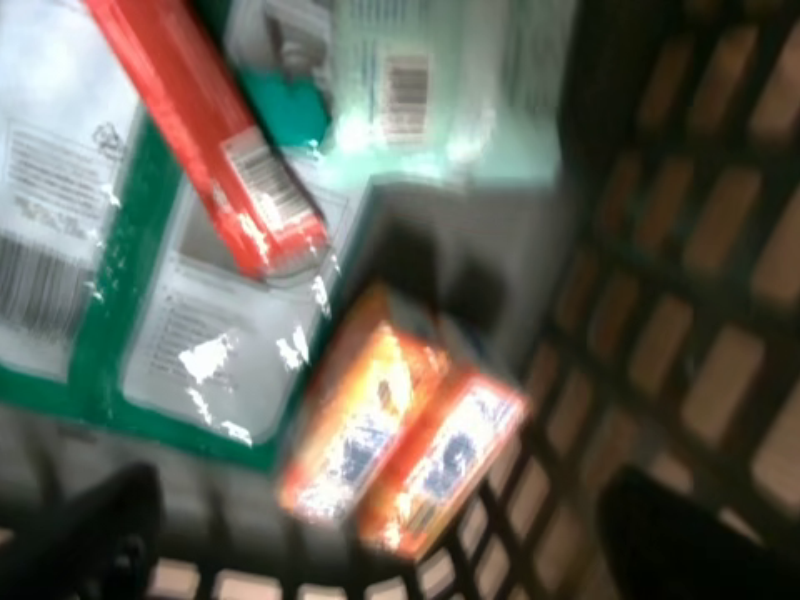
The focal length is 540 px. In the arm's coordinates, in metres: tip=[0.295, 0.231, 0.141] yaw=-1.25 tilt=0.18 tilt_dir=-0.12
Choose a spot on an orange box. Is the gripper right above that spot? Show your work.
Orange box: at (445, 452)
Where the gripper would land: (352, 299)
Gap right in the image ≈ 0.029 m
Gap up in the image ≈ -0.041 m
Image right, in the arm's axes = (cos(yaw), sin(yaw)) = (cos(-1.25), sin(-1.25)) = (0.315, -0.949)
Image up, in the arm's axes = (-sin(yaw), cos(yaw)) = (0.949, 0.315)
Move = gap right × image right + gap up × image up = 0.029 × (0.315, -0.949) + (-0.041) × (0.949, 0.315) = (-0.030, -0.040) m
Target = tip + move = (0.295, 0.231) + (-0.030, -0.040) = (0.265, 0.191) m
Distance to move = √((-0.030)² + (-0.040)²) = 0.050 m
Lined up (within 0.02 m)? 0.050 ≥ 0.02, so no
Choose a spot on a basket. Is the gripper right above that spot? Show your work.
Basket: at (709, 267)
Where the gripper would land: (352, 299)
Gap right in the image ≈ 0.094 m
Gap up in the image ≈ 0.028 m
Image right, in the arm's axes = (cos(yaw), sin(yaw)) = (cos(-1.25), sin(-1.25)) = (0.315, -0.949)
Image up, in the arm's axes = (-sin(yaw), cos(yaw)) = (0.949, 0.315)
Move = gap right × image right + gap up × image up = 0.094 × (0.315, -0.949) + 0.028 × (0.949, 0.315) = (0.056, -0.080) m
Target = tip + move = (0.295, 0.231) + (0.056, -0.080) = (0.351, 0.151) m
Distance to move = √(0.056² + (-0.080)²) = 0.098 m
Lined up (within 0.02 m)? 0.098 ≥ 0.02, so no
